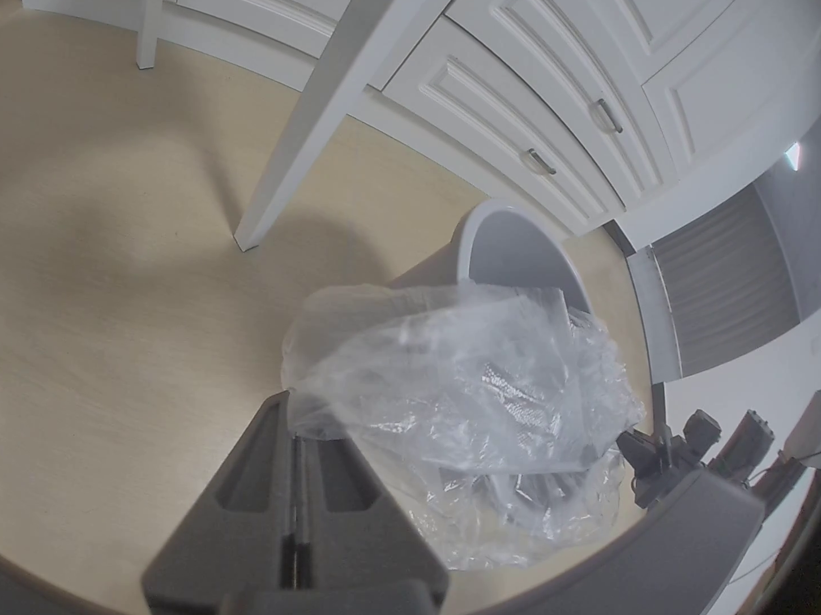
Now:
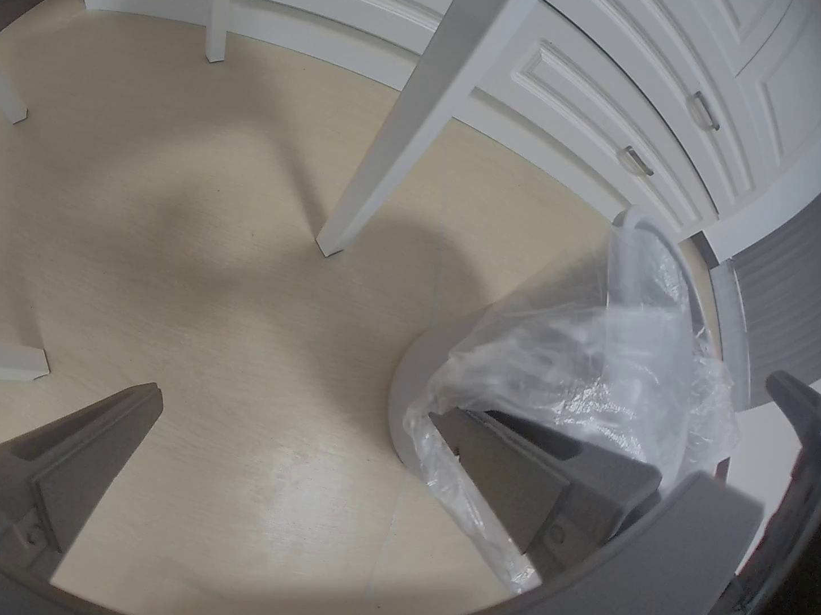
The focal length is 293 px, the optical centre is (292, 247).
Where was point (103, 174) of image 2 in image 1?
[36, 178]
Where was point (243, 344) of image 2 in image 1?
[170, 333]
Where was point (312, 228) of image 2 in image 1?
[230, 226]
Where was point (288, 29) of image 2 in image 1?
[216, 39]
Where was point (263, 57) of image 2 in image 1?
[191, 65]
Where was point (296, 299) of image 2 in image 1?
[217, 290]
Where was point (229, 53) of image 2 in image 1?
[159, 60]
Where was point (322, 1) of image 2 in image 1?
[249, 15]
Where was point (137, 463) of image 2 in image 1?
[81, 450]
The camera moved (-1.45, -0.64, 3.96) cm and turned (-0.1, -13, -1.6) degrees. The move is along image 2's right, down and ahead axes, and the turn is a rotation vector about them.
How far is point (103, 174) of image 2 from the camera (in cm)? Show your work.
Same point in image 1: (36, 178)
Lens distortion: too large to triangulate
Depth by eye ≈ 31.2 cm
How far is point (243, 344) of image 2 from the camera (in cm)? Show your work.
Same point in image 1: (170, 333)
Lens distortion: small
Without the rotation = (170, 333) rotated by (0.1, 13, 1.6) degrees = (240, 325)
Shift in y = 325 − 344 = -19 px
Pixels from centre = 325 − 247 = 78 px
Depth = (focal length × move down − pixels from centre × move ahead) ÷ shift = (293 × (-0.64) − 78 × 3.96) ÷ (-19) = (-187.52 − 308.88) ÷ (-19) = -496.4 ÷ (-19) = 26.1 cm
